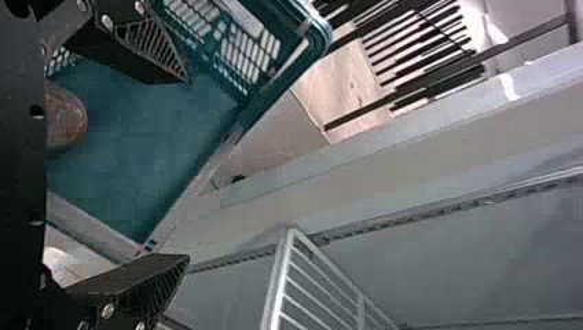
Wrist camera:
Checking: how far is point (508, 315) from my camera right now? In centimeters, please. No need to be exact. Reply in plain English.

The estimated depth of point (508, 315) from the camera is 41 centimeters.

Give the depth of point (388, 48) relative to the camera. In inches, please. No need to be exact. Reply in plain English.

The camera is separated from point (388, 48) by 113 inches.

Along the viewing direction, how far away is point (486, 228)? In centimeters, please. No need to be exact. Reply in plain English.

Seen from the camera, point (486, 228) lies at a depth of 29 centimeters.

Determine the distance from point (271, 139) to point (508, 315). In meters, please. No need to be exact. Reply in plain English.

A straight line from point (271, 139) to point (508, 315) would be 0.86 meters long.

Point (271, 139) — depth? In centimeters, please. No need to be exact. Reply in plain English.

From where the picture was taken, point (271, 139) is about 112 centimeters away.

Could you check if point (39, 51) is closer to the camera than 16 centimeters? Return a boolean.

True

